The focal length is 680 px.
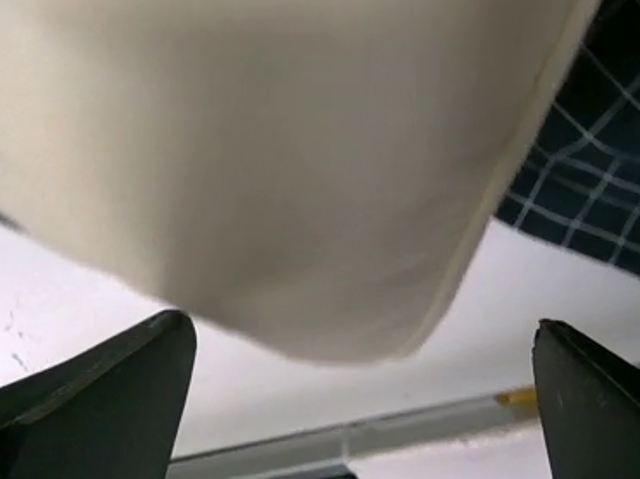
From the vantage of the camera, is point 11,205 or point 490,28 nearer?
point 490,28

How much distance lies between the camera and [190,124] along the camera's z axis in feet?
0.38

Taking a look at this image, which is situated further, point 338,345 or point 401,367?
point 401,367

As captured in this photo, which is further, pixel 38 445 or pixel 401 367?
pixel 401 367

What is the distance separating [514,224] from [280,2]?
0.13 meters

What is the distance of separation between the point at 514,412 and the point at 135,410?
0.632 ft

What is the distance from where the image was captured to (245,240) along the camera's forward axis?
0.13 metres

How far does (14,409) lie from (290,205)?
2.19 inches

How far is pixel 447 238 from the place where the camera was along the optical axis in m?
0.13

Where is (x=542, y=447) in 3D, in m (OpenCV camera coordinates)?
(0.094, 0.088, 0.276)

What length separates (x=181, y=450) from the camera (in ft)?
1.15

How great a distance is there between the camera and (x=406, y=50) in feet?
0.34

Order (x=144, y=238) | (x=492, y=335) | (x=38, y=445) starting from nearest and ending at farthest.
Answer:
(x=38, y=445)
(x=144, y=238)
(x=492, y=335)

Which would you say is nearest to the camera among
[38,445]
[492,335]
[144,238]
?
[38,445]

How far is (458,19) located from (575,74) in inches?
3.38

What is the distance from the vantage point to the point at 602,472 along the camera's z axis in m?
0.10

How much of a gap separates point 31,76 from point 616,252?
0.17 m

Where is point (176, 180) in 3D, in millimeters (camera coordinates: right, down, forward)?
(-25, -10, 123)

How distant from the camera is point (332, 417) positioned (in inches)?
11.95

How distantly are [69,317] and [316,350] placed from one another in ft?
0.61

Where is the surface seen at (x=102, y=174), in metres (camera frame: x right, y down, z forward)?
(-0.039, -0.012, 0.127)

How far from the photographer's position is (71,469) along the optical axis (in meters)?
0.10

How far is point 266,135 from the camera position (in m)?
0.12
